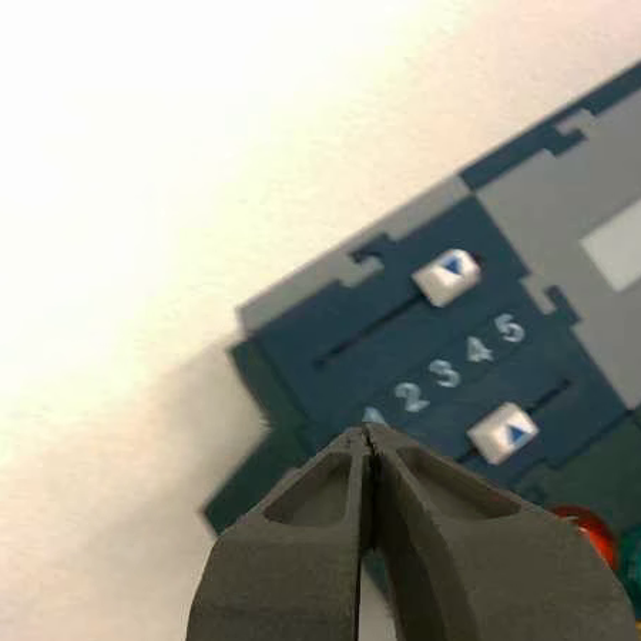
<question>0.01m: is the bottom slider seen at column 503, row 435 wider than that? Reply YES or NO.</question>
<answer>YES</answer>
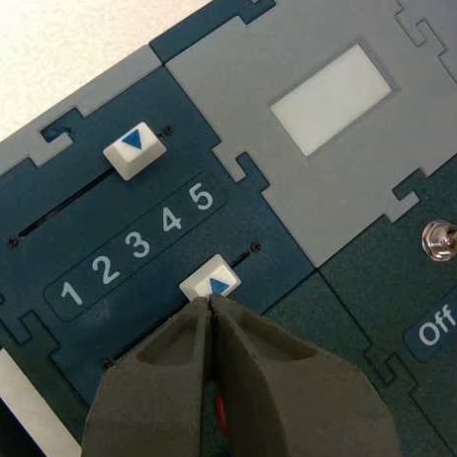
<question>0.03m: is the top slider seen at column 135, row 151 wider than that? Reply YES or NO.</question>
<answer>NO</answer>
